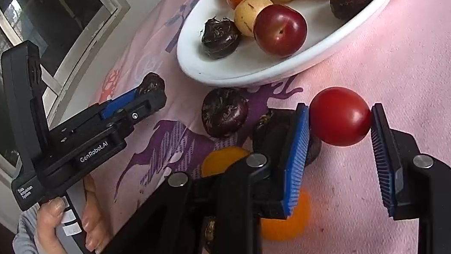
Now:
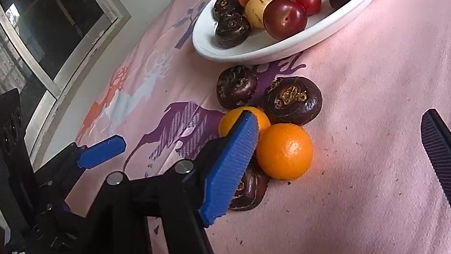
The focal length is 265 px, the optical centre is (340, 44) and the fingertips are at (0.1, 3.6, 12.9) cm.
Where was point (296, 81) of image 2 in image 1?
[290, 117]
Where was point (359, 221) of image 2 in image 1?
out of view
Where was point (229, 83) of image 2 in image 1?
[215, 109]
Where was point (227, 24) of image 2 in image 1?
[212, 34]
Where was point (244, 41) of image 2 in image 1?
[233, 52]
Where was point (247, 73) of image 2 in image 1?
[236, 99]
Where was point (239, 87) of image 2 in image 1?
[227, 117]
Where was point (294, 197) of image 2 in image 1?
[289, 253]
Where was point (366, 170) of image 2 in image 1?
[373, 233]
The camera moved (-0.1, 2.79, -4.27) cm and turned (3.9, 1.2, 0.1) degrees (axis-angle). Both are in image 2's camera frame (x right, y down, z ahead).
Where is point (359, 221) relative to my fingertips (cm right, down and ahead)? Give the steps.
In image 1: out of view, so can't triangulate
Estimated depth ~ 12.1 cm
Right of the camera ~ 1.0 cm
Down from the camera ~ 9.6 cm
Offset = (right, down, depth) - fingertips = (1.0, 9.6, 12.1) - (0.1, 3.6, 12.9) = (0.9, 6.0, -0.8) cm
Between the fingers? no
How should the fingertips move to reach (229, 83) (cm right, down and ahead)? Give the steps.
In image 1: (215, 109)
Lens distortion: too large to triangulate
Estimated depth ~ 21.9 cm
Right of the camera ~ -9.9 cm
Down from the camera ~ 3.4 cm
Offset = (right, down, depth) - fingertips = (-9.9, 3.4, 21.9) - (0.1, 3.6, 12.9) = (-10.0, -0.2, 9.0) cm
Between the fingers? no
